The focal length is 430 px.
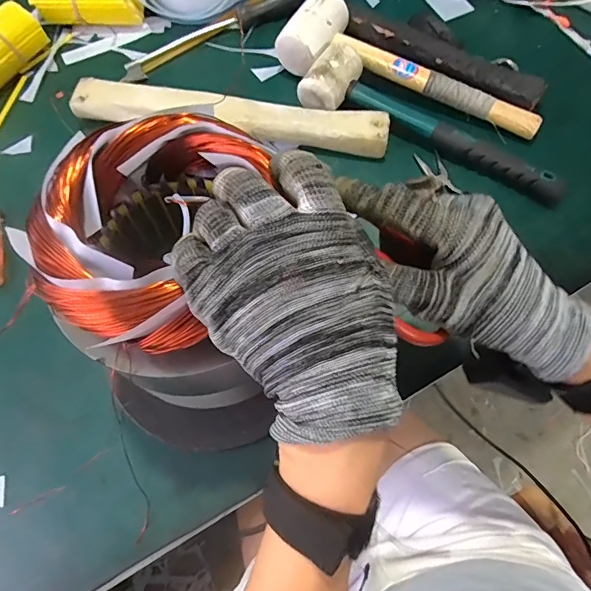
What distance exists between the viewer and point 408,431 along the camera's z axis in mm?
543

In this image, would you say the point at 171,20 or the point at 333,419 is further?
the point at 171,20

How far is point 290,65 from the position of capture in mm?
493

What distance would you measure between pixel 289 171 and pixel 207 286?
0.205 ft

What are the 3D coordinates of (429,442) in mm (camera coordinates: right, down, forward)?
(168, 184, 537)

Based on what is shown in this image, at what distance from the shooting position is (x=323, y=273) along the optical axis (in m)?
0.186

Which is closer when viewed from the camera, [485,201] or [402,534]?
[485,201]

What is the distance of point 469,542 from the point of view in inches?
17.90

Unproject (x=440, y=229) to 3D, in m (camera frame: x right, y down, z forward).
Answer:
(0.077, -0.035, 0.225)

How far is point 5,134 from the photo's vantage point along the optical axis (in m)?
0.493

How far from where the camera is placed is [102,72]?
51.1 cm

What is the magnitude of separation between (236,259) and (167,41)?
490mm

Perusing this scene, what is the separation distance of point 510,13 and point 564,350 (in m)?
0.477

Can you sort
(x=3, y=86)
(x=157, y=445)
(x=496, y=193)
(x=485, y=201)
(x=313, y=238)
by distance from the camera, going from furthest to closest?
1. (x=3, y=86)
2. (x=496, y=193)
3. (x=157, y=445)
4. (x=485, y=201)
5. (x=313, y=238)

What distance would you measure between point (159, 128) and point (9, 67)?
389mm

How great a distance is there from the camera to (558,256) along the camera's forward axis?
422mm

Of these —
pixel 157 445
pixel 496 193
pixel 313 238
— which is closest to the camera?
pixel 313 238

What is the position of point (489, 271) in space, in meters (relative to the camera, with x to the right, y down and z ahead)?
(0.102, -0.013, 0.225)

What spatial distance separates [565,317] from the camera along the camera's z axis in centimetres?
23.8

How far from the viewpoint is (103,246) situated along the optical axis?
26.7 cm

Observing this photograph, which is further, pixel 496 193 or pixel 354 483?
pixel 496 193

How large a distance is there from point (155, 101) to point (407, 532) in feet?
1.758

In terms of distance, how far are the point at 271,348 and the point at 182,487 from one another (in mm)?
226
